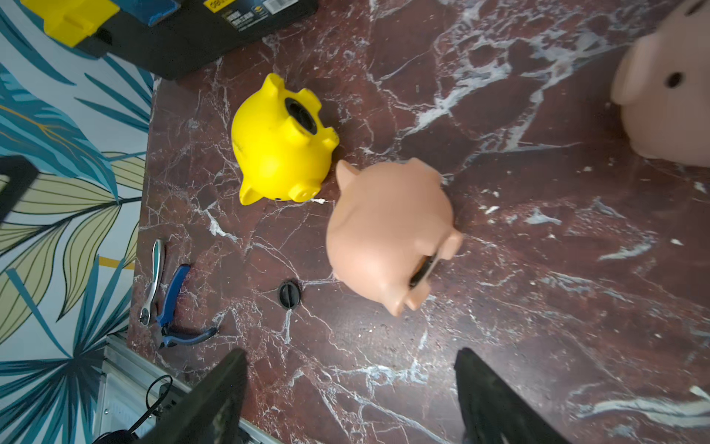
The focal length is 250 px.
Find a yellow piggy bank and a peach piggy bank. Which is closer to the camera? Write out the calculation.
Yellow piggy bank: pixel (284, 145), depth ≈ 23.8 cm
Peach piggy bank: pixel (390, 235), depth ≈ 18.2 cm
Compare the depths: 18.2 < 23.8
Answer: peach piggy bank
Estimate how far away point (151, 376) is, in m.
0.459
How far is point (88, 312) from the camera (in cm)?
50.0
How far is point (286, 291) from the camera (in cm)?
33.7
